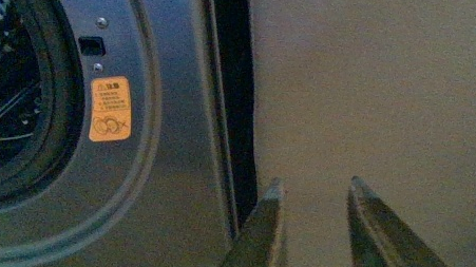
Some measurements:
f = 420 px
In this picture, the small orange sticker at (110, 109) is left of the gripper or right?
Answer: It's left for the small orange sticker at (110, 109).
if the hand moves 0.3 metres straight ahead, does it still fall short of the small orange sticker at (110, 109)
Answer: no
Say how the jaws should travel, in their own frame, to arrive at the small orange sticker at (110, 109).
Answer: It's 0.142 metres to the left, 0.115 metres down and 0.217 metres forward.
